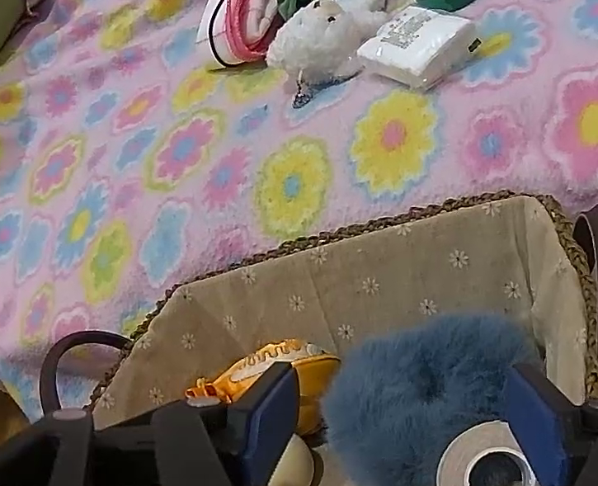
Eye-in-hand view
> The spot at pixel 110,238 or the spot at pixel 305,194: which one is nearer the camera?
spot at pixel 305,194
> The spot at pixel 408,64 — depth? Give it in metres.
0.327
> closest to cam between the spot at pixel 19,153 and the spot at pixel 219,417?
spot at pixel 219,417
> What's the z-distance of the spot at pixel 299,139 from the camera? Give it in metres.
0.368
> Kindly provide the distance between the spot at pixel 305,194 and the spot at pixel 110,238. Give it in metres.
0.162
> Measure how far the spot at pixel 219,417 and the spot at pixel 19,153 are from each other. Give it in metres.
0.581
